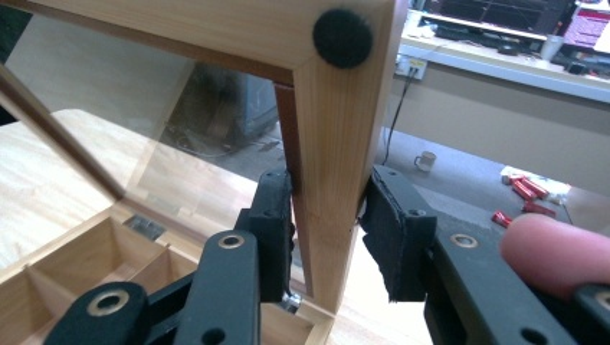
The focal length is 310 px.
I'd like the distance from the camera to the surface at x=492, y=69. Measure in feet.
4
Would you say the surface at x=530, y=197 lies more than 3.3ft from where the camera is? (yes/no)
yes
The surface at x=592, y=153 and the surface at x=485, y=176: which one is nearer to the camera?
surface at x=592, y=153
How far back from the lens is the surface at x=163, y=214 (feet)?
1
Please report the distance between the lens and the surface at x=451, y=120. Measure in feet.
5
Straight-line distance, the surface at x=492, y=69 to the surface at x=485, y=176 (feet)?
3
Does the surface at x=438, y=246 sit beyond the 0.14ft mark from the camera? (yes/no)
yes
